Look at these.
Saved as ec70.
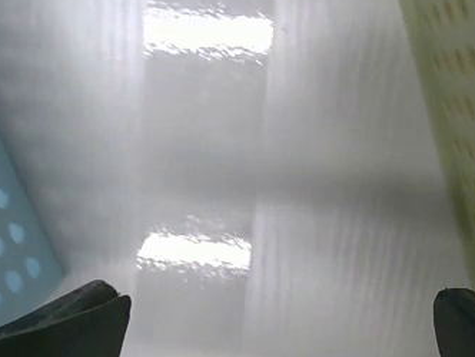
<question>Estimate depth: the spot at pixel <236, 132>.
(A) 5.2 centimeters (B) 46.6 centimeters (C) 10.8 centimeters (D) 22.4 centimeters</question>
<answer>D</answer>
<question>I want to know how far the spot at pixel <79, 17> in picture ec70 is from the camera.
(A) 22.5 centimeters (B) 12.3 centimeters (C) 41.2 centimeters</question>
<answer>A</answer>
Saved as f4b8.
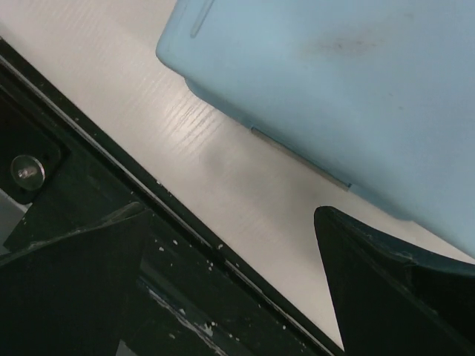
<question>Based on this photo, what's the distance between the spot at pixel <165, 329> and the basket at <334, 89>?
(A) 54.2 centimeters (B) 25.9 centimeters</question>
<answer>B</answer>
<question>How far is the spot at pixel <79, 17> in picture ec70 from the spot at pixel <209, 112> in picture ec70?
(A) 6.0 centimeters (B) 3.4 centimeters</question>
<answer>A</answer>
